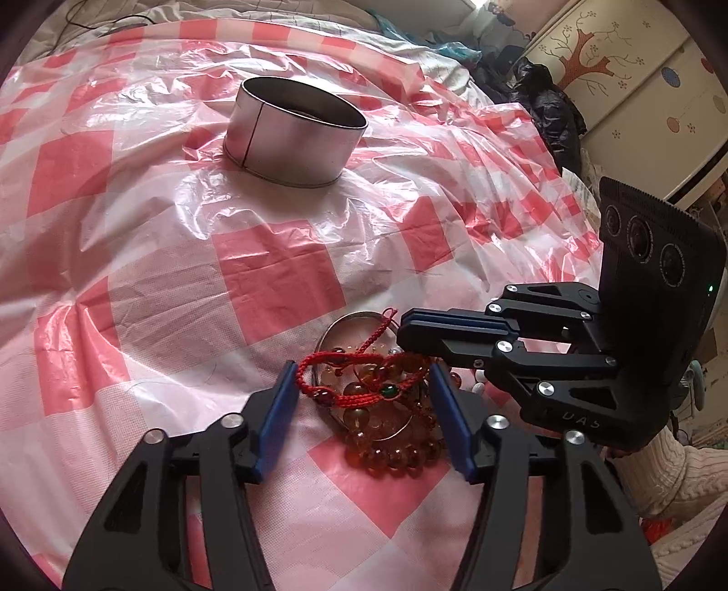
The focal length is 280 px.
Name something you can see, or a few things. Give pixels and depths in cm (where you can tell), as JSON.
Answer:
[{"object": "metal bangle", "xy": [353, 318]}, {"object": "round metal tin", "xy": [294, 132], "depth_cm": 14.2}, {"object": "sheet", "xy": [137, 273], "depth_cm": 9.5}, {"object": "red cord bracelet", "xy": [360, 380]}]

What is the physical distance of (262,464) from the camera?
66 mm

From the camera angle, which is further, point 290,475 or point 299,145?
point 299,145

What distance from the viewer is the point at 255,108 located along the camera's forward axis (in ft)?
0.43

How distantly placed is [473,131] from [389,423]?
623 millimetres

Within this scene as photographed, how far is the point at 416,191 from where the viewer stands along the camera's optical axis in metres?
0.22

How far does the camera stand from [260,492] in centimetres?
8.1

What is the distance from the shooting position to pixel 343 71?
319mm

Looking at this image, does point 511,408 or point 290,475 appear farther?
point 511,408

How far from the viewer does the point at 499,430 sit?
0.231 feet

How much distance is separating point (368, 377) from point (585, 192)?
0.99 meters

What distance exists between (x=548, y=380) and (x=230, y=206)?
0.17m

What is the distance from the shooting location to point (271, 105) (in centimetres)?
12.8

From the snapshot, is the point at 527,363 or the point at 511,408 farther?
the point at 511,408

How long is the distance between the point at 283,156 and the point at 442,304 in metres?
0.14

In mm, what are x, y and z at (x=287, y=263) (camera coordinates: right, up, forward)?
(-37, 16, 135)

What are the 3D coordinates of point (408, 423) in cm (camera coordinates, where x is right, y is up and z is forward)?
(2.3, -6.2, 12.6)

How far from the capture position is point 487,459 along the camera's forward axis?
0.209 ft
